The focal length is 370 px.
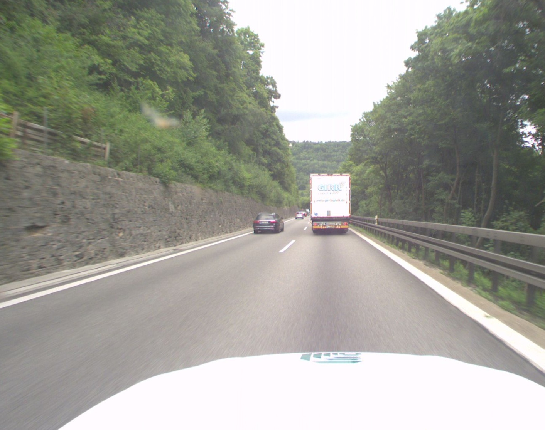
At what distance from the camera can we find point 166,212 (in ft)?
57.1

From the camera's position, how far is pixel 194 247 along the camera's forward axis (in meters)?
17.3

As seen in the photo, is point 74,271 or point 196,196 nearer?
point 74,271

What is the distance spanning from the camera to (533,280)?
16.2ft

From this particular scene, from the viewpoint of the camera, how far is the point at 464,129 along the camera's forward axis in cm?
2145

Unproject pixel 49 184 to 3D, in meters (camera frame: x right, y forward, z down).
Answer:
(-5.71, 10.78, -0.81)

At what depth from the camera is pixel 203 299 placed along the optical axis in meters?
6.77

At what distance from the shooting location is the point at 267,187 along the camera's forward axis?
51.0 metres

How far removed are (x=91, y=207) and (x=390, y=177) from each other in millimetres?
35680

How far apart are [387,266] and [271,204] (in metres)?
44.7

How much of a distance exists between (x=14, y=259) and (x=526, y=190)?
24.9 metres

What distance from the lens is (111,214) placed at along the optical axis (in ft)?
43.2

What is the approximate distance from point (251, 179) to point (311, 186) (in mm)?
16966

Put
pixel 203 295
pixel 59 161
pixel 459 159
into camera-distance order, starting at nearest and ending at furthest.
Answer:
pixel 203 295 → pixel 59 161 → pixel 459 159

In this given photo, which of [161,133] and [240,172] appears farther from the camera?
[240,172]

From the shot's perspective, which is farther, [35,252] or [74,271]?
[74,271]

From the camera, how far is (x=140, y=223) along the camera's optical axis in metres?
14.9

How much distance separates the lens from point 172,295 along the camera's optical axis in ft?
23.7

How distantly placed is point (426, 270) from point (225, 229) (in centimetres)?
1863

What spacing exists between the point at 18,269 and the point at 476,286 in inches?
390

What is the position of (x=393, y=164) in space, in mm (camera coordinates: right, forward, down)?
(14083, 41502, -5724)

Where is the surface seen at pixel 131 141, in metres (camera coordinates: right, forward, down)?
(-5.72, 16.64, -3.03)

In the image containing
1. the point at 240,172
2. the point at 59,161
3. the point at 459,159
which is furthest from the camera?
the point at 240,172
